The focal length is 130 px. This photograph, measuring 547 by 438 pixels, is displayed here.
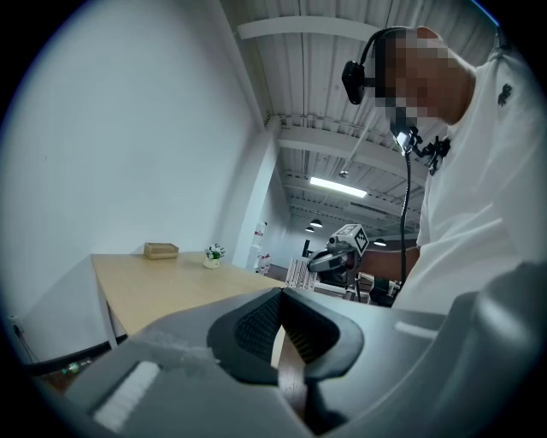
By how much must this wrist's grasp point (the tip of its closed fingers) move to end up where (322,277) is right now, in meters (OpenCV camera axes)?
(0.120, 0.107, 0.223)

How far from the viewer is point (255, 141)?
1693 mm

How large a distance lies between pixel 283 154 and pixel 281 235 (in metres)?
2.44

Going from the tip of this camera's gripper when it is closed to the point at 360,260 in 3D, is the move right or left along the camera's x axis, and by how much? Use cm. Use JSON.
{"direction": "right", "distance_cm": 21.4}

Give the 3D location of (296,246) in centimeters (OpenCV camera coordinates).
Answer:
(63.0, 85.9, 410.2)

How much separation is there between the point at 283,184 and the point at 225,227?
2.46 meters

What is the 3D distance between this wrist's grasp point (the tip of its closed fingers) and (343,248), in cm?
26.7

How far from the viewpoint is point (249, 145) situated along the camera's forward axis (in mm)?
1632

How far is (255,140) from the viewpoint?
66.90 inches

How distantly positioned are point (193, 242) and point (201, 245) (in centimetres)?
12.5

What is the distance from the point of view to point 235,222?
1561 mm

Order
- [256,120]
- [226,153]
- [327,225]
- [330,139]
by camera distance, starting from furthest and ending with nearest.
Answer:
[327,225] > [330,139] > [256,120] > [226,153]

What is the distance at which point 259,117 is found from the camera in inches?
58.51

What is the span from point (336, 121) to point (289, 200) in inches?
111.45

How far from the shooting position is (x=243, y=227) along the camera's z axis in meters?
1.59

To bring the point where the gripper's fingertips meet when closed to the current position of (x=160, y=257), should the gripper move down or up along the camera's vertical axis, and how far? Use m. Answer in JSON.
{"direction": "down", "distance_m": 0.196}

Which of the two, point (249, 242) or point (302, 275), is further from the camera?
point (249, 242)

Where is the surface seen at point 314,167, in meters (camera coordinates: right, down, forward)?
(0.864, -1.222, 2.805)

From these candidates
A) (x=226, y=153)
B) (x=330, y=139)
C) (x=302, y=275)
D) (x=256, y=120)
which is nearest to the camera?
(x=302, y=275)

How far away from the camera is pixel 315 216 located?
4097 mm

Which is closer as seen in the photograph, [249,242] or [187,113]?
[187,113]

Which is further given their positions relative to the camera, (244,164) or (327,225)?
(327,225)

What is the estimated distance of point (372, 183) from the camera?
2546 millimetres

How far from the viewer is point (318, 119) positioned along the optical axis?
1654mm

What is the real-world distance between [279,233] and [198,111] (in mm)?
3593

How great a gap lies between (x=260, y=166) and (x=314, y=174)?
6.185 ft

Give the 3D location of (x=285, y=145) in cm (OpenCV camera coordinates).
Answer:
(15.7, -127.4, 201.2)
